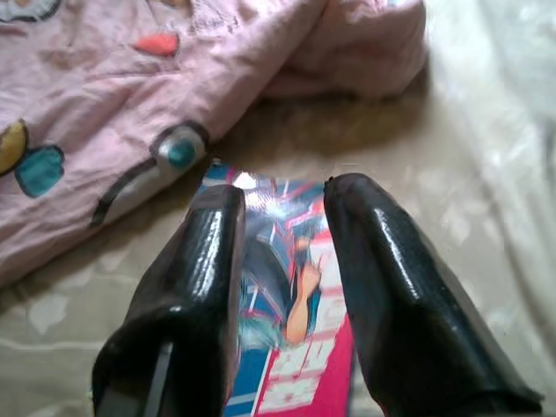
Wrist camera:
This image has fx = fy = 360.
Query: What distance is the spot at pixel 457,47 from the camera at (inches)? Return JSON.
Result: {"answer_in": 19.4}
Query: What distance is the spot at pixel 379,157 from the camera at (inches)? Return JSON.
Result: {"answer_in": 14.1}
Query: What distance is the spot at pixel 149,194 from the camera at (inches)? Return JSON.
Result: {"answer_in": 12.4}
Query: What distance is the spot at pixel 221,237 from the camera at (inches)? Return JSON.
Result: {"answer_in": 2.6}
Query: What distance is the spot at pixel 186,231 from the camera at (inches)? Return JSON.
Result: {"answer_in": 2.7}
Query: What distance is the spot at pixel 284,400 from the camera at (inches)? Return JSON.
Result: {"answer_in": 8.4}
Query: Distance of the spot at pixel 149,194 relative to the spot at pixel 284,400 (inches)? Return JSON.
Result: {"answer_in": 8.0}
